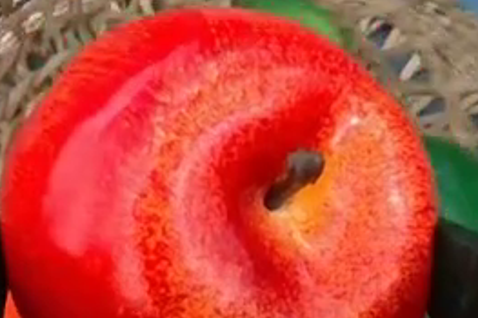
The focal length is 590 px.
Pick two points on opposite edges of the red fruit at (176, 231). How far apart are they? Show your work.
Real size ~ 7.1 cm
Opposite edges: (0, 213), (429, 258)
Size in pixels = sqrt((429 - 0)**2 + (258 - 213)**2) = 431 px
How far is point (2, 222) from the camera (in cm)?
9.9
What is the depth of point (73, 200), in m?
0.088
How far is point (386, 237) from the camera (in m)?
0.094
